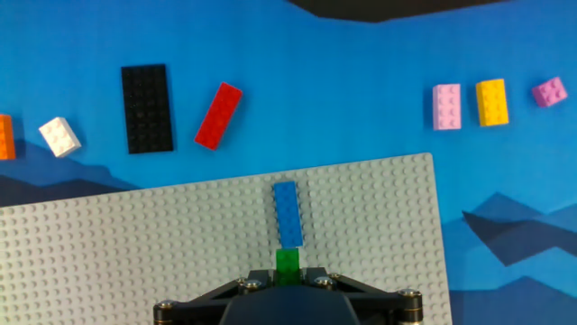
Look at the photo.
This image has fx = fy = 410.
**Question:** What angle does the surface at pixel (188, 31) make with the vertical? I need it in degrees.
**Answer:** 90 degrees

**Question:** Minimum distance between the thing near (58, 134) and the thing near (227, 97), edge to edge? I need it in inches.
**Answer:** 3 in

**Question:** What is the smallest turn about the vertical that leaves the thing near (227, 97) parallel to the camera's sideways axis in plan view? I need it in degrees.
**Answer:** 64 degrees

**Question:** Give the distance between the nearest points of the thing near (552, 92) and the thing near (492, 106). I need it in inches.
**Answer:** 1 in

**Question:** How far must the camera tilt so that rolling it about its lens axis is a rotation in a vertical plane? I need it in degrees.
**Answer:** 90 degrees

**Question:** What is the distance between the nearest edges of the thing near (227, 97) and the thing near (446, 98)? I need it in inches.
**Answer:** 5 in

